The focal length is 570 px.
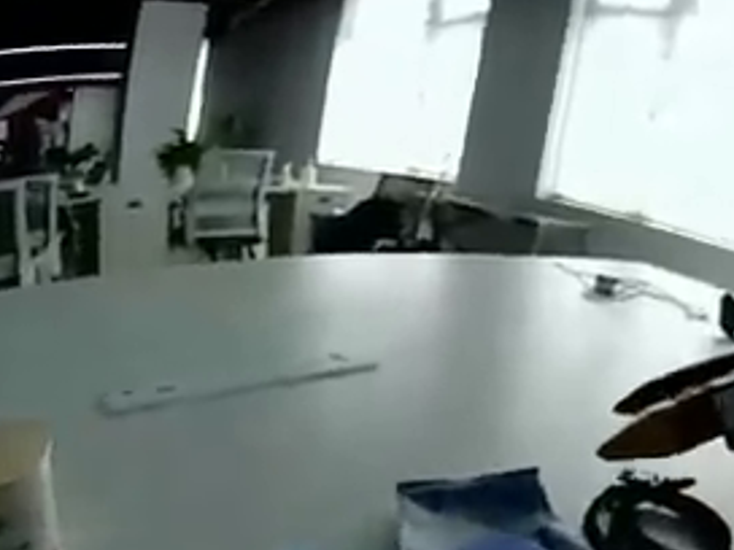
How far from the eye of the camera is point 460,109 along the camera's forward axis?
11.514 ft

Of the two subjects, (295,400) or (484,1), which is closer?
(295,400)

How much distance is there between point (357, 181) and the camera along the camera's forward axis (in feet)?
13.589

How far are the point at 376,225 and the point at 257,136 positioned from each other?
3.185 m

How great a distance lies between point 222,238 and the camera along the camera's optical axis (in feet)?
10.831

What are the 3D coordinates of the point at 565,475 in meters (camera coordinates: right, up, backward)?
(0.153, -0.153, -0.404)

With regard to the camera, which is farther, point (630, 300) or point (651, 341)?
point (630, 300)

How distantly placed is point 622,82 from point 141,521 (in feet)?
9.316

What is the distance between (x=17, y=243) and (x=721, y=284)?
9.176 ft

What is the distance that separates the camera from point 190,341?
25.45 inches

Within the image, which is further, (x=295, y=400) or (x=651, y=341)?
(x=651, y=341)

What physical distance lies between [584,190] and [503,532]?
105.30 inches

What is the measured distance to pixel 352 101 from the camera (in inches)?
172.44

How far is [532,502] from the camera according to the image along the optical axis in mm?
338

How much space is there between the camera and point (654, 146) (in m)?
2.390

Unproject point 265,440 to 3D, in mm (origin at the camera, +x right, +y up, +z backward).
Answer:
(-81, -125, -430)

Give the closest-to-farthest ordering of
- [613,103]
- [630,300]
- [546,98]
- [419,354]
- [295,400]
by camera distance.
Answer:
[295,400] < [419,354] < [630,300] < [613,103] < [546,98]

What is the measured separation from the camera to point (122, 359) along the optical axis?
57.7 centimetres

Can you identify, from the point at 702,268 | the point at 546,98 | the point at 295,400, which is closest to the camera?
the point at 295,400

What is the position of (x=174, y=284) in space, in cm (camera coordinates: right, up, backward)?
(-31.9, -0.1, -91.4)

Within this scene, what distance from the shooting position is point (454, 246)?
9.538ft

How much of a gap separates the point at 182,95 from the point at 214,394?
18.447ft

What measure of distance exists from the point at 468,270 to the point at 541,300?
0.708 feet
